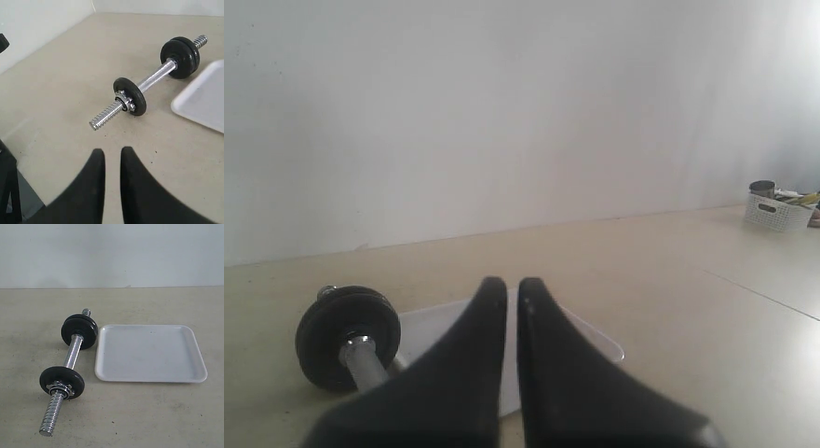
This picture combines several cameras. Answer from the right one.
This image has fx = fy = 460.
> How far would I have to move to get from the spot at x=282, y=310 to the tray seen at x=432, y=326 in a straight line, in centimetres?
About 16.2 centimetres, straight-line.
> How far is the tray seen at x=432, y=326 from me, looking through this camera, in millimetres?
Roughly 500 millimetres from the viewpoint.
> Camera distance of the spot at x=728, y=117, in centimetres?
About 111.8 centimetres.
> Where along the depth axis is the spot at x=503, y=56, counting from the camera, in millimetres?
The spot at x=503, y=56 sits about 702 millimetres away.
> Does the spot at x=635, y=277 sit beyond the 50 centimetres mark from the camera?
yep
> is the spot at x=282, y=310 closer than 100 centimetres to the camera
yep
